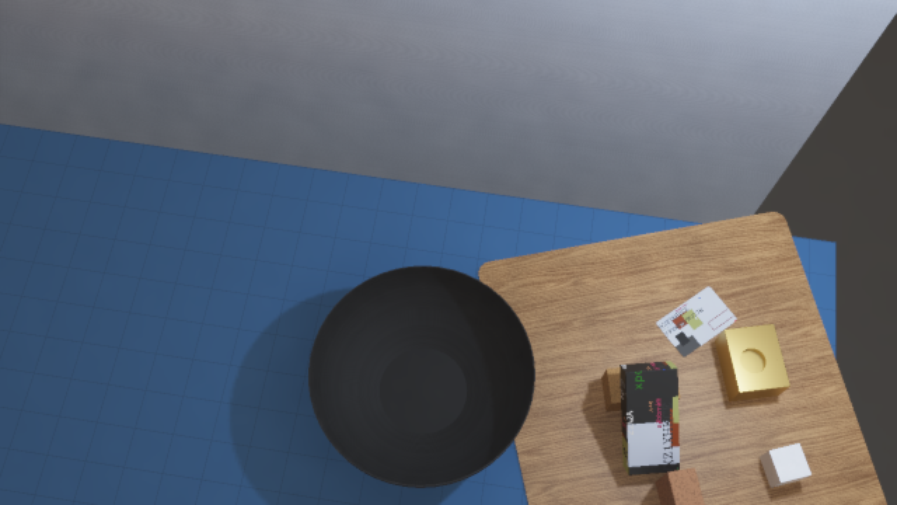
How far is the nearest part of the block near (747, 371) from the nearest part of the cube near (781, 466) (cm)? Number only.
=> 6.4
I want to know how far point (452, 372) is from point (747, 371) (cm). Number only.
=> 34.7
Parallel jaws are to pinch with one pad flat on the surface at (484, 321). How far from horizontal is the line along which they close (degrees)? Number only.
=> 45
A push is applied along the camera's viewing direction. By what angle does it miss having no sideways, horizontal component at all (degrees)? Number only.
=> 23
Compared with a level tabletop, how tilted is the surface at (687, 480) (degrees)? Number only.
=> 0
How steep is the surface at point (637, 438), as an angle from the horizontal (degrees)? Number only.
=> 33
